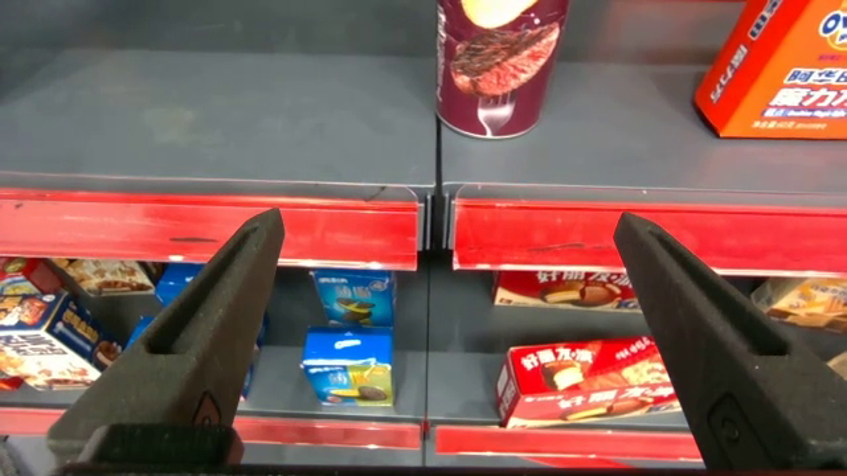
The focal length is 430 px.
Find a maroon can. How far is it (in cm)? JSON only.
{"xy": [498, 33], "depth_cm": 20.5}
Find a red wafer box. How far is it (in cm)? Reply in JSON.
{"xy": [569, 382], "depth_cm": 43.8}
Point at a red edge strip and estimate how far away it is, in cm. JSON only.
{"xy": [24, 422], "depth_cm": 55.5}
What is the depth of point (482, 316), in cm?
60.7
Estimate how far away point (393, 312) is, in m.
0.557
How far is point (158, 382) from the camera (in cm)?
7.1
